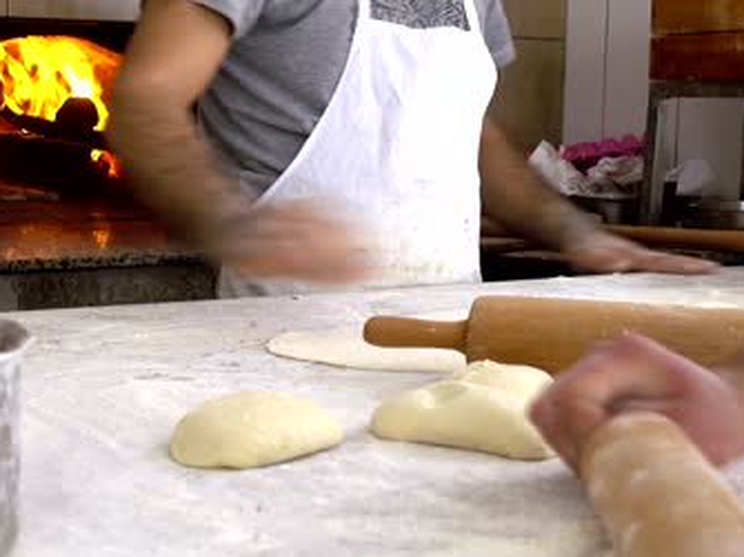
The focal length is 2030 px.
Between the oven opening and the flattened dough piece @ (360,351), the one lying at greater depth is the oven opening.
